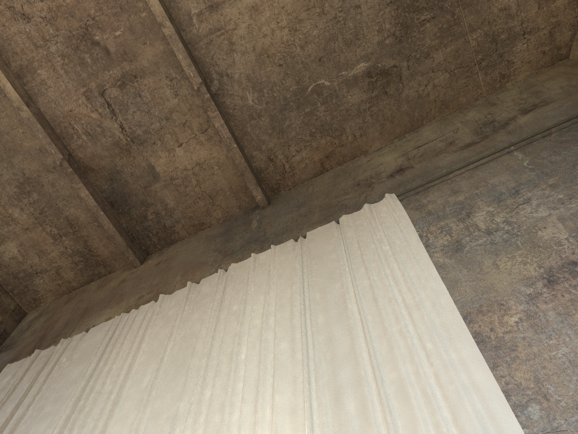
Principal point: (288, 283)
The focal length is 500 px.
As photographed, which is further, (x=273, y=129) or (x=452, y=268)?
(x=273, y=129)

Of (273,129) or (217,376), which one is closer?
(217,376)

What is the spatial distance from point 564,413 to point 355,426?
5.15ft

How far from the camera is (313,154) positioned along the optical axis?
10170 mm

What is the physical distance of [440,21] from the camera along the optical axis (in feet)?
29.4

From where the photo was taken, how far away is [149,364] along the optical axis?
675 centimetres

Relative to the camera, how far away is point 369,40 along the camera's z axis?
359 inches

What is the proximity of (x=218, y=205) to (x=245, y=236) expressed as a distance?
5.30 ft

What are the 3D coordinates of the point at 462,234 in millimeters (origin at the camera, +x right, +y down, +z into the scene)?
(2126, -606, 6096)

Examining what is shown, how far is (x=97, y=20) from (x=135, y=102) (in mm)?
1494

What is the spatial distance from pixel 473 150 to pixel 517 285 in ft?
12.3

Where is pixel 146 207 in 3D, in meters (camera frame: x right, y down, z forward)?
(-3.09, -1.66, 10.75)

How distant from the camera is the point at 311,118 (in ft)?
32.2

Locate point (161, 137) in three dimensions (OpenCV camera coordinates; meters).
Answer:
(-2.56, -2.96, 9.99)

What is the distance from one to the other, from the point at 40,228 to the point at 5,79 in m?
3.17

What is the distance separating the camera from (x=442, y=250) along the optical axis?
6.01 metres

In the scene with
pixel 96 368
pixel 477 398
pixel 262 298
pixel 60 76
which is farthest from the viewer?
pixel 60 76

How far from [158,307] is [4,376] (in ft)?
10.8

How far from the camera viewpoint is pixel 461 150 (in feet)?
26.7

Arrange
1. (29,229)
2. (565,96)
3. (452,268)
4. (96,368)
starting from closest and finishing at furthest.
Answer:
(452,268) < (96,368) < (565,96) < (29,229)

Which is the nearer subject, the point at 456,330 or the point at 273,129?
the point at 456,330

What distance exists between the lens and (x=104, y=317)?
9443mm

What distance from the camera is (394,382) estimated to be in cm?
440
